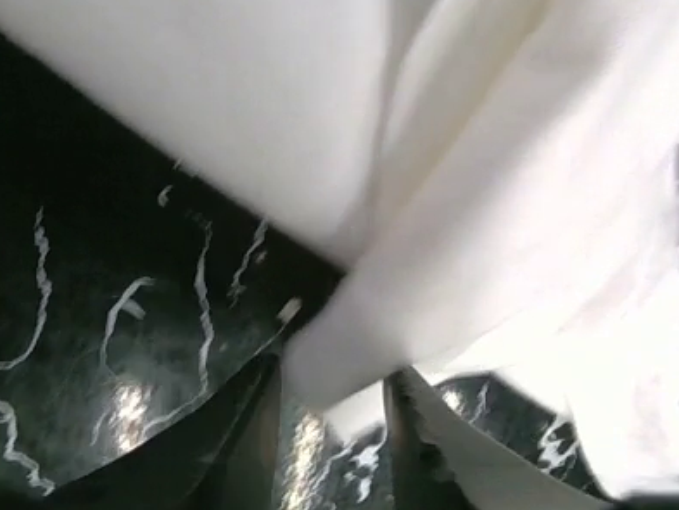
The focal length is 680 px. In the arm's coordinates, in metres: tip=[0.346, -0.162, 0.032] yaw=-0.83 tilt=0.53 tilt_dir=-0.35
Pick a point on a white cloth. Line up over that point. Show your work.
White cloth: pixel (446, 70)
Going straight down, the gripper lands at: (302, 336)
Gap right in the image ~ 0.036 m
Gap up in the image ~ 0.058 m
Image right, in the arm's axes = (cos(yaw), sin(yaw)) = (cos(-0.83), sin(-0.83)) = (0.675, -0.738)
Image up, in the arm's axes = (-sin(yaw), cos(yaw)) = (0.738, 0.675)
Move = gap right * image right + gap up * image up = 0.036 * (0.675, -0.738) + 0.058 * (0.738, 0.675) = (0.067, 0.013) m
Target = tip + move = (0.346, -0.162) + (0.067, 0.013) = (0.413, -0.149) m
Length of the move = sqrt(0.067**2 + 0.013**2) = 0.068 m
Lined up to begin with (within 0.02 m)? 0.068 >= 0.02, so no
